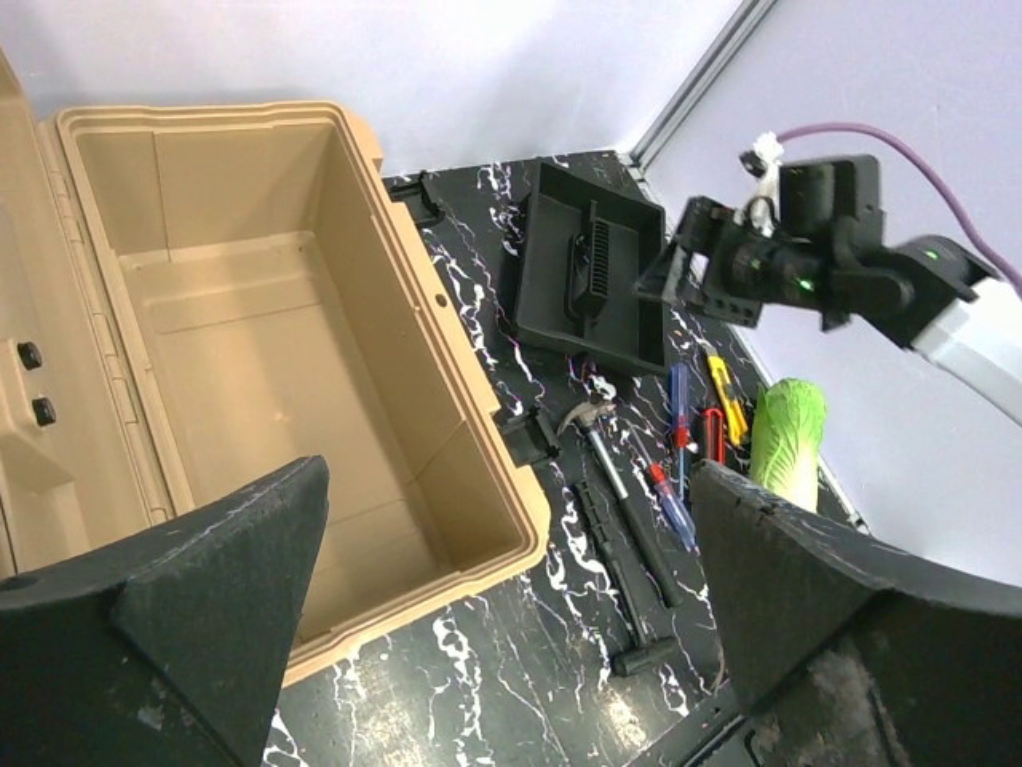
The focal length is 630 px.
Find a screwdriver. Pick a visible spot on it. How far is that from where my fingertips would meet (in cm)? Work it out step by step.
Where the fingertips would meet: pixel (505, 470), depth ≈ 14.9 cm
Screwdriver: pixel (719, 368), depth ≈ 85.4 cm
Ahead = object depth − fingertip depth = 85.4 − 14.9 = 70.5 cm
Right of the fingertips ≈ 28.5 cm
Down from the fingertips ≈ -4.8 cm
Straight-line distance = √(ahead² + right² + down²) = √(70.5² + 28.5² + (-4.8)²) = 76.2 cm
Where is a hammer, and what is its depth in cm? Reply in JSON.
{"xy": [583, 414], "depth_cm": 72.6}
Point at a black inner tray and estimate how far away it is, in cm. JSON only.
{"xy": [594, 238], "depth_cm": 83.1}
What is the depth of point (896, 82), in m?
0.712
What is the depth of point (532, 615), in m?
0.615
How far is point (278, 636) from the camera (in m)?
0.120
